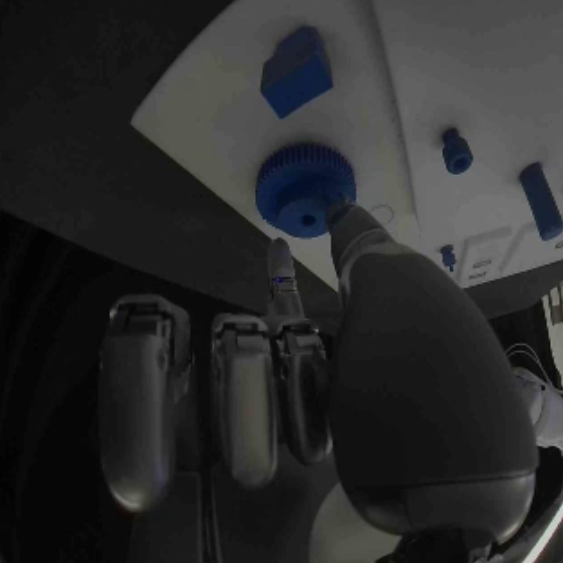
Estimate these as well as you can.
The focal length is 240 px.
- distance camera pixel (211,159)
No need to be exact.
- 13 centimetres
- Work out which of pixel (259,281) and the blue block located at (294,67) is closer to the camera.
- the blue block located at (294,67)
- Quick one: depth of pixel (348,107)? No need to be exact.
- 10 centimetres
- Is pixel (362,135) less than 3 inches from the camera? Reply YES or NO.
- NO
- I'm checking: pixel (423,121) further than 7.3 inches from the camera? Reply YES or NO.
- NO
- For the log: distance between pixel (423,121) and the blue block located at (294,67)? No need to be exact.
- 6 centimetres
